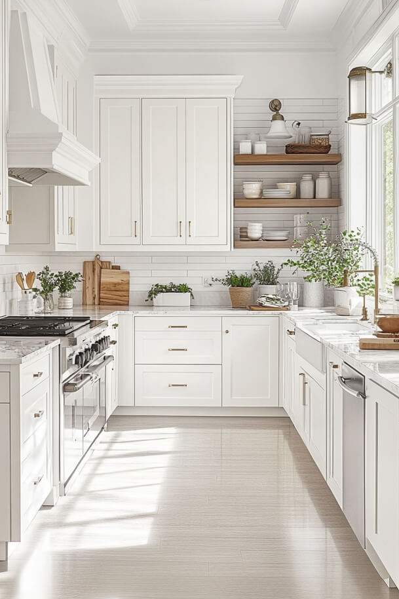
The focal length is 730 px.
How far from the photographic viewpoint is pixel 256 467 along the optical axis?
4590 mm

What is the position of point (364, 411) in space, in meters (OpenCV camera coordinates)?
(0.66, 0.45, 2.96)

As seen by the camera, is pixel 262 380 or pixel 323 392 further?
pixel 262 380

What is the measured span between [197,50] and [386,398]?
4.48m

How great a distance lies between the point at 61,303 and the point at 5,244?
6.02 feet

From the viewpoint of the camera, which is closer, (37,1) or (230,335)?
(37,1)

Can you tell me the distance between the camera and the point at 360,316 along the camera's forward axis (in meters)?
5.23

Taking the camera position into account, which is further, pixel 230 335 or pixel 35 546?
pixel 230 335

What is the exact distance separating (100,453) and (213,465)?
2.63 feet

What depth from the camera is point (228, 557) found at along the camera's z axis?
129 inches

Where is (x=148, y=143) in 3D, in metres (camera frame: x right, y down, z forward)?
(-0.43, -1.33, 6.12)

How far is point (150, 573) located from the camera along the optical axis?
122 inches

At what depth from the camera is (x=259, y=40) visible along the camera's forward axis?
6202 millimetres

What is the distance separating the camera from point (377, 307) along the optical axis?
4367 millimetres

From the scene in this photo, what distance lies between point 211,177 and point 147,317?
131 centimetres

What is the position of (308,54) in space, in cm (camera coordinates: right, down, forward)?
(96, -216, 634)

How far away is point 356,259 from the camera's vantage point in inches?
211

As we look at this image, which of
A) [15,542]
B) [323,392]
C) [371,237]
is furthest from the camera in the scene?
[371,237]

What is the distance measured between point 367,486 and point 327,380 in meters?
0.92

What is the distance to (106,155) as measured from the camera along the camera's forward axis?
6142mm

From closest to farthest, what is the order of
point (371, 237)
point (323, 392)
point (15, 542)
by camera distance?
point (15, 542) < point (323, 392) < point (371, 237)

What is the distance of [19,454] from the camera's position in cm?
313

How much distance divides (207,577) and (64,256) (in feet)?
12.7
